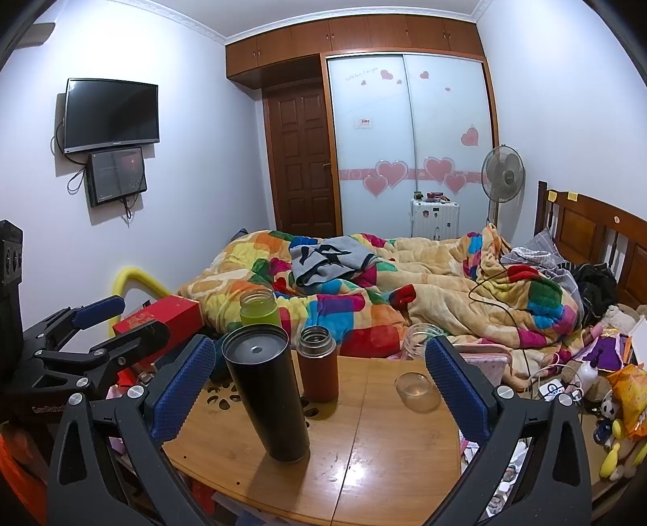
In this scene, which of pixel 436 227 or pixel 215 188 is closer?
pixel 436 227

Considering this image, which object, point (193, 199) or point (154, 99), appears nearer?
point (154, 99)

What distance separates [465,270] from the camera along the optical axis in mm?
950

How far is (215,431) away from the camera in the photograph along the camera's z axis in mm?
310

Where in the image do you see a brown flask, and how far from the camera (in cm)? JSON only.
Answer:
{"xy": [318, 368], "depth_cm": 34.6}

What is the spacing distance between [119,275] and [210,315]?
0.89 metres

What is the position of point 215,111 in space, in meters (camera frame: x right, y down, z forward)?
(-0.995, -1.420, 1.869)

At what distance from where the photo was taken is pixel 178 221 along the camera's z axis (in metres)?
1.60

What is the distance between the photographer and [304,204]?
2996 millimetres

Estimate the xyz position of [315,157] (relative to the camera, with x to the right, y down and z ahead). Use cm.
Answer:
(-9.1, -122.2, 274.6)

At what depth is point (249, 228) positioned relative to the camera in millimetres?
2672

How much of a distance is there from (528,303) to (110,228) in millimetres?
1923

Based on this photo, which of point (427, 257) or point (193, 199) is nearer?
point (427, 257)

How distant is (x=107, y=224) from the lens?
3.274 feet

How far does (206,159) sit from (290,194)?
1276mm

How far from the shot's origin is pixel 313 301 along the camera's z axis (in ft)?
2.45

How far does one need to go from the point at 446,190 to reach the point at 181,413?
235.4 cm

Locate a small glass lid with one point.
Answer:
[417, 391]

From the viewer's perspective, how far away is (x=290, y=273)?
3.536ft
